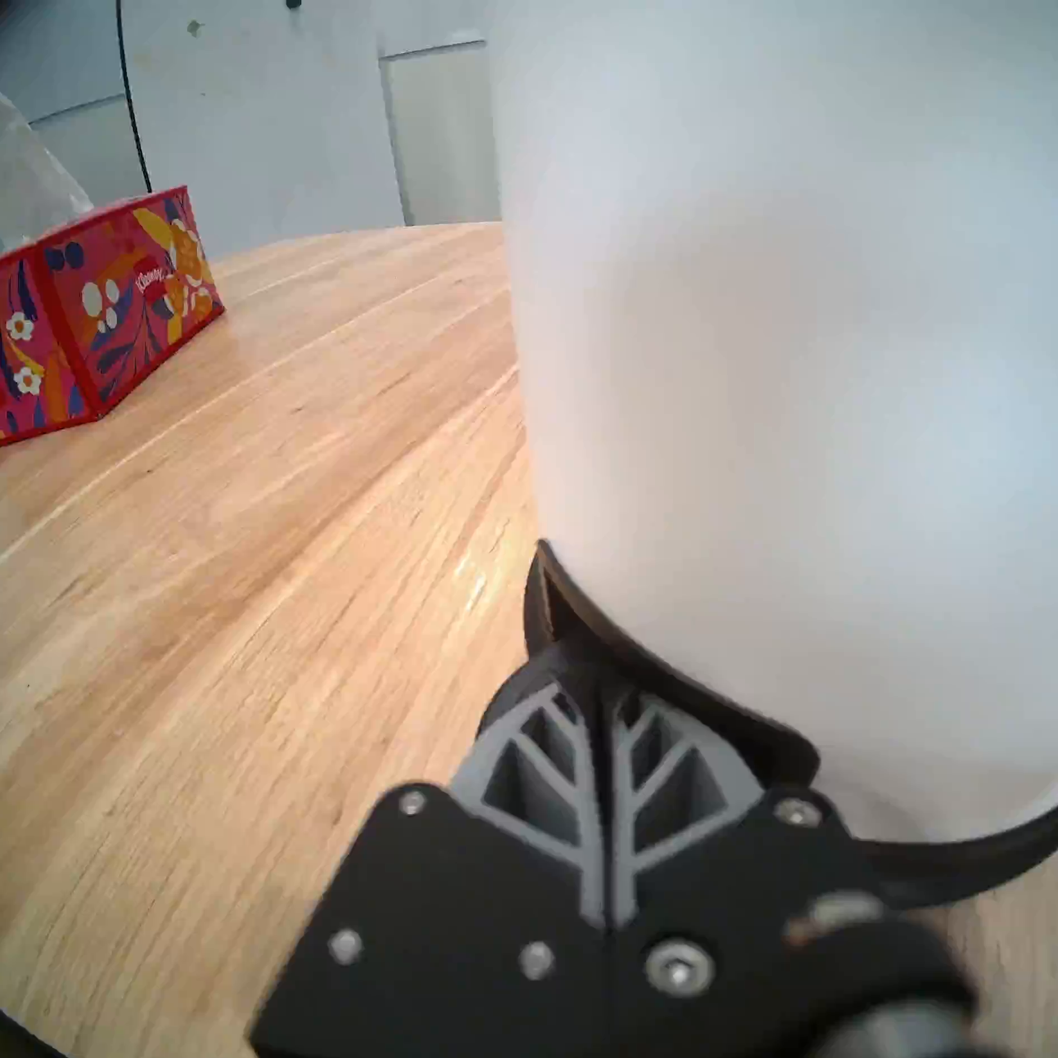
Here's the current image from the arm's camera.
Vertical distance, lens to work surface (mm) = 124
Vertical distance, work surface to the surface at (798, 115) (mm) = 125
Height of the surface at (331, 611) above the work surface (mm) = 0
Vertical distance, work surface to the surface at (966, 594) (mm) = 75
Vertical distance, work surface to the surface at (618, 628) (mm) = 52
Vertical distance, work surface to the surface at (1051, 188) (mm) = 122
